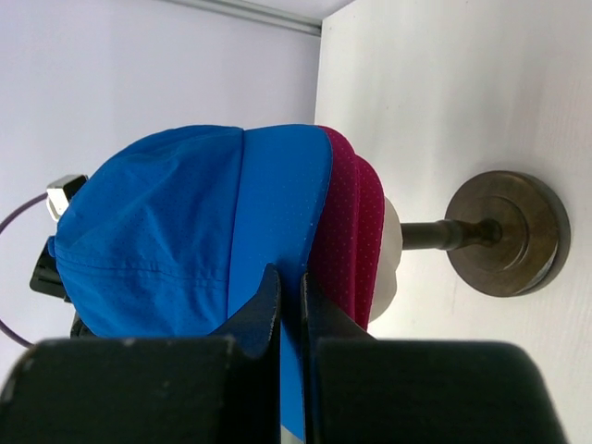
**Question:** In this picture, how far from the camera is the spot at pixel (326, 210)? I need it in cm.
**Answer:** 15.2 cm

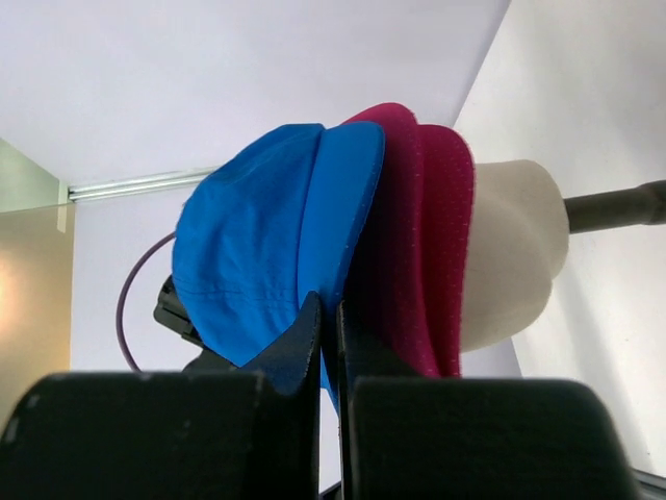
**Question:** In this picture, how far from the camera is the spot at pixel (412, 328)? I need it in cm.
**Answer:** 14.7 cm

